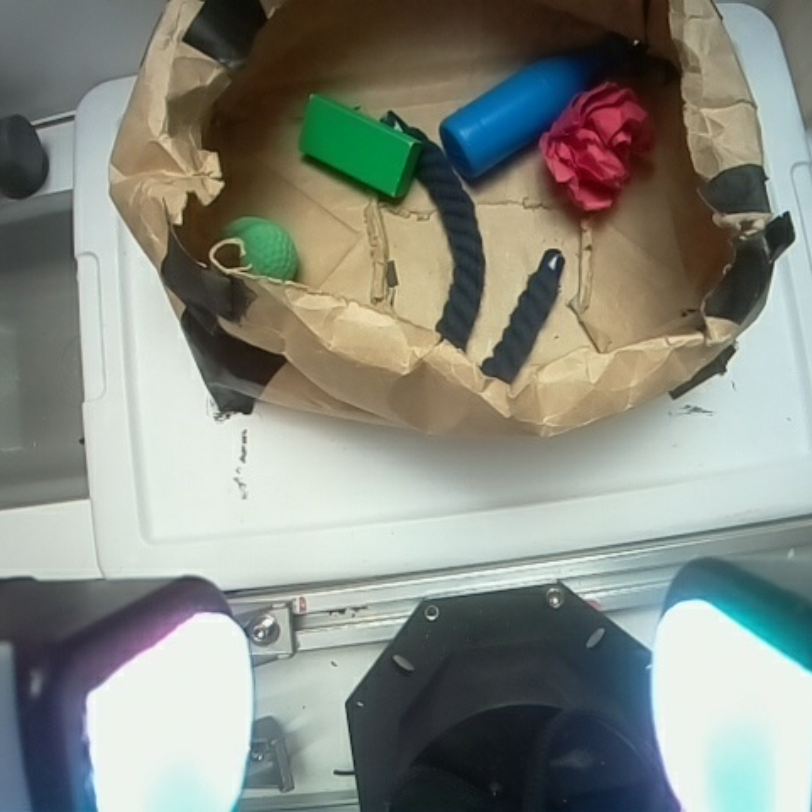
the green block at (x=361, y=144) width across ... 3.1 centimeters
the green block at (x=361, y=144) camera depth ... 28.9 centimeters
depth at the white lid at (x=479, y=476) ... 30.1 centimeters
